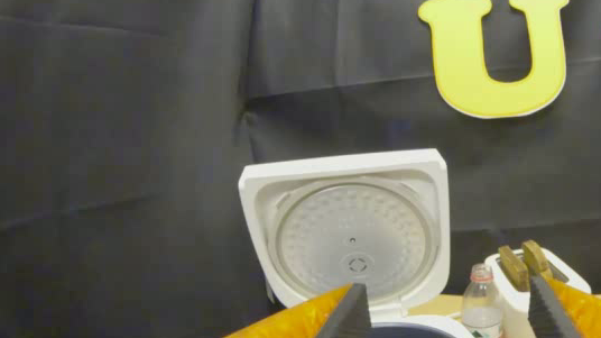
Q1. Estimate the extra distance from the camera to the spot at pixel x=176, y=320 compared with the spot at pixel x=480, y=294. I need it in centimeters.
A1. 32.9

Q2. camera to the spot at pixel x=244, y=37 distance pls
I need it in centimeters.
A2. 102.1

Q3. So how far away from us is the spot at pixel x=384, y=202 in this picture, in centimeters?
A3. 43.1

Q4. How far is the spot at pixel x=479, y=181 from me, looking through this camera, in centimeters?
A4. 73.8

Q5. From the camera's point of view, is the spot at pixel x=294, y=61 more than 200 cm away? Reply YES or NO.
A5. NO

